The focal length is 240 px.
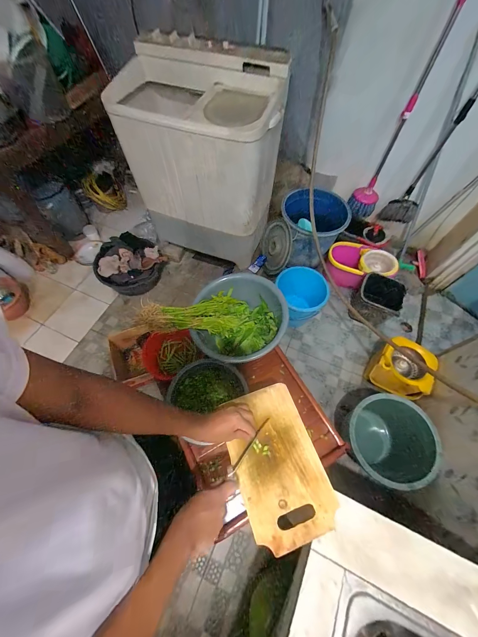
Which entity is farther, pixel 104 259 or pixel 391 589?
pixel 104 259

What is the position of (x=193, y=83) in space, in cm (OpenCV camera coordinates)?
(-22.4, -114.8, 118.0)

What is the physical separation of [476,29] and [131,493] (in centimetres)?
196.9

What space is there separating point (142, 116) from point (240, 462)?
1.273 metres

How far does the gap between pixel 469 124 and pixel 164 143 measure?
58.24 inches

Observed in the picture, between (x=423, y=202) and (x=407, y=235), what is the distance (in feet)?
0.770

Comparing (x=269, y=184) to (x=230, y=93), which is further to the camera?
(x=269, y=184)

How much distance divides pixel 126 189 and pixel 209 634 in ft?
7.798

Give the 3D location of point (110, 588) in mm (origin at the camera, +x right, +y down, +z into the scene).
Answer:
(-145, 304, 272)

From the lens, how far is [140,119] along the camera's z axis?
0.984m

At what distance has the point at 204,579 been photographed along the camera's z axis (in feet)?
3.331

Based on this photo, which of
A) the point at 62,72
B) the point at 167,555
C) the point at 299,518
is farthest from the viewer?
the point at 62,72

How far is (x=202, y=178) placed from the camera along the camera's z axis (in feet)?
4.406

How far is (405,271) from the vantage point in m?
1.727

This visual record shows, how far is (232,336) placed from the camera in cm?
82.2

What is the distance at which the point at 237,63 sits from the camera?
105.9cm

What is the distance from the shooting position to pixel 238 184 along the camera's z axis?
4.630ft

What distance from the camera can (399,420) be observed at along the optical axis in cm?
110.0

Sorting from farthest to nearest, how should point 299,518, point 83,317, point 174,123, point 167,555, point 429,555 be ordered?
point 83,317 → point 174,123 → point 429,555 → point 299,518 → point 167,555

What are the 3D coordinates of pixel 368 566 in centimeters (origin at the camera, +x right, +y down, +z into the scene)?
(28.6, 54.9, 53.5)

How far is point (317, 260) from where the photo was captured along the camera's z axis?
168.4 centimetres

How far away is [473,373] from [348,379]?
1.824 ft

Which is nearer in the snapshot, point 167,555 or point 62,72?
point 167,555
